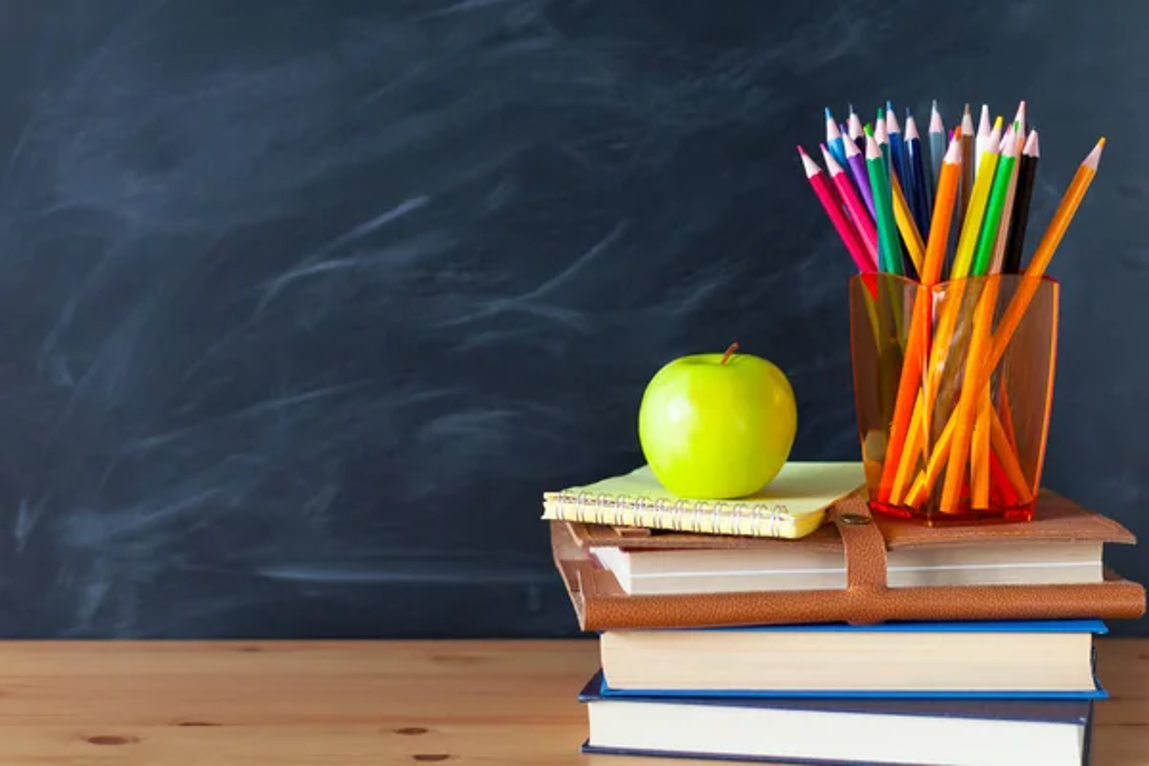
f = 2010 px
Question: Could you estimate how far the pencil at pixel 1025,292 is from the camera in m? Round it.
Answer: Roughly 0.88 m.

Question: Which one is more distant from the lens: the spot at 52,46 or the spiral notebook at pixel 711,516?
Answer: The spot at 52,46.

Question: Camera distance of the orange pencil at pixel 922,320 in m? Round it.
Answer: Roughly 0.88 m.

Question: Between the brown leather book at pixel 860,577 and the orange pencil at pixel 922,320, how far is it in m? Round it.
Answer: Roughly 0.12 m.

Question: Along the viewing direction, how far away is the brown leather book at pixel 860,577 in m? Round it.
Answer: Roughly 0.84 m.

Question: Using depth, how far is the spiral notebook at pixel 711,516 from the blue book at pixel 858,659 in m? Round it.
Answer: Roughly 0.09 m.

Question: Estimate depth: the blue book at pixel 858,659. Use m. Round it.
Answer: Roughly 0.85 m.

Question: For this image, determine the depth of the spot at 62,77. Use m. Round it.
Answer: Roughly 1.06 m.

